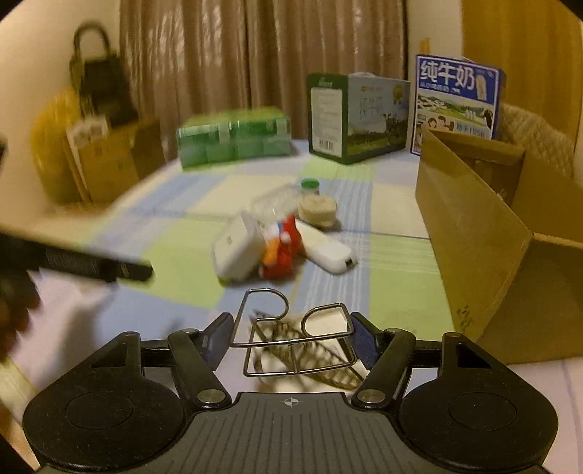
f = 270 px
### Depth-wise, the point at (438, 330) or the cardboard box @ (485, 234): which comes first? Format: JSON
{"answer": "cardboard box @ (485, 234)"}

### Who is nearer to the camera, the point at (258, 213) or the white plastic bar @ (328, 250)? Format: JSON
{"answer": "white plastic bar @ (328, 250)"}

### Does the red toy @ (283, 252) lie farther from the camera than the white tray @ (328, 321)? Format: JSON
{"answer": true}

### Let me know the depth of the point at (151, 38). [cm] Format: JSON
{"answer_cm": 123}

### Check whether the distance from the camera to the point at (113, 85) is below 90 centimetres. Format: JSON
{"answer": false}

